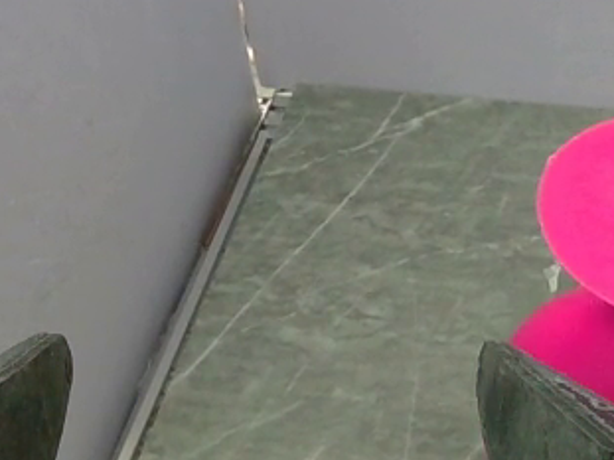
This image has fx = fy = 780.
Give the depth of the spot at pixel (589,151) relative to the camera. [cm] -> about 24.0 centimetres
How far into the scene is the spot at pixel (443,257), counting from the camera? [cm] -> about 65.0 centimetres
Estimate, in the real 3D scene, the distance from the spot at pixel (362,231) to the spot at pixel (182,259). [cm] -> about 16.1 centimetres
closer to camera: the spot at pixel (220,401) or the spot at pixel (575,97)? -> the spot at pixel (220,401)
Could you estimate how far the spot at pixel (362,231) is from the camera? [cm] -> about 67.8 centimetres
